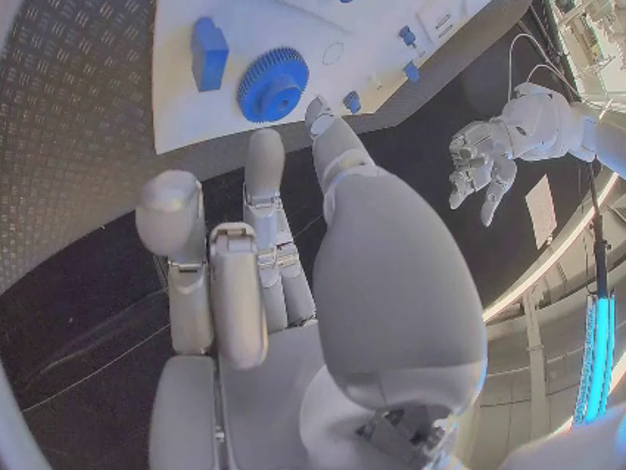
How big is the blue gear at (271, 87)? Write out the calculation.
True size ≈ 5.4 cm
Endpoints: (255, 121), (291, 48)
Size in the image = sqrt((291 - 255)^2 + (121 - 48)^2) = 81 px
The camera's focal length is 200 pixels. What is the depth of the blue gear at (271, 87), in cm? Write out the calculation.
Distance from the camera = focal length * true size / size in the image = 200 * 5.4 / 81 = 13.3 cm
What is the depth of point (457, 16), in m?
0.188
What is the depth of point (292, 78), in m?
0.138
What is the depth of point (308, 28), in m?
0.122
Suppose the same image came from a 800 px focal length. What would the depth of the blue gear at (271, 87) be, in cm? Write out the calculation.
Distance from the camera = focal length * true size / size in the image = 800 * 5.4 / 81 = 53.3 cm
